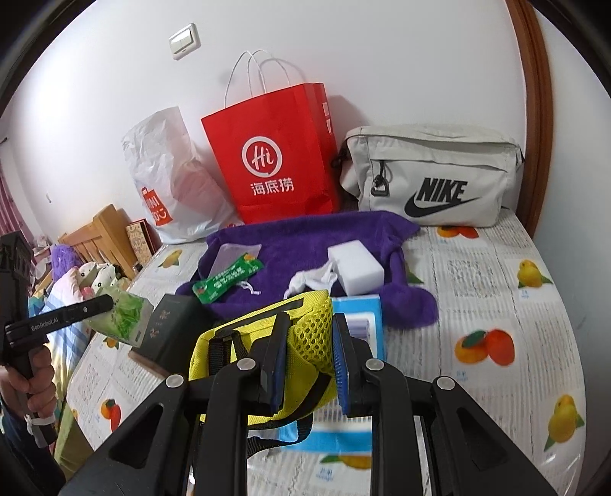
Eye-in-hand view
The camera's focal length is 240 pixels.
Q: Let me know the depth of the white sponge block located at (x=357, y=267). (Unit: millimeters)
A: Roughly 290 mm.
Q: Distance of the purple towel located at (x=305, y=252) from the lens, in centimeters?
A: Roughly 40.5 cm.
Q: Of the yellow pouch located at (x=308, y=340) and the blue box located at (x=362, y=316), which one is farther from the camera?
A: The blue box.
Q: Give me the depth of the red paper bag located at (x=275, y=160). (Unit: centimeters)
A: Roughly 40.6 cm.
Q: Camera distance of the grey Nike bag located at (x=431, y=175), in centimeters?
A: Roughly 33.3 cm.
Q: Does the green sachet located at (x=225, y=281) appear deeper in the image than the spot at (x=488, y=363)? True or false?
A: True.
